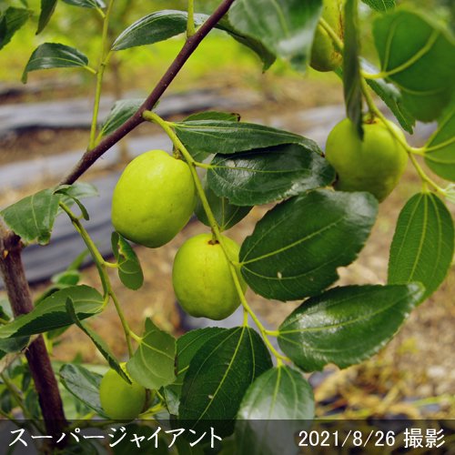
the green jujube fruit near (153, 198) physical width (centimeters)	4
